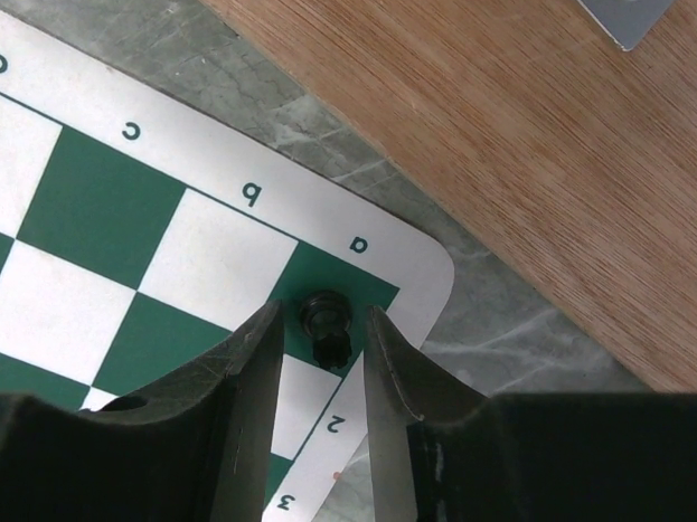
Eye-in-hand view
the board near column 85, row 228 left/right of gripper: left
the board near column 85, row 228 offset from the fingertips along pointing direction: 1.5 cm
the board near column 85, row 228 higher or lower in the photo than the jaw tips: higher
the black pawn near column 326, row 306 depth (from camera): 15.4 cm
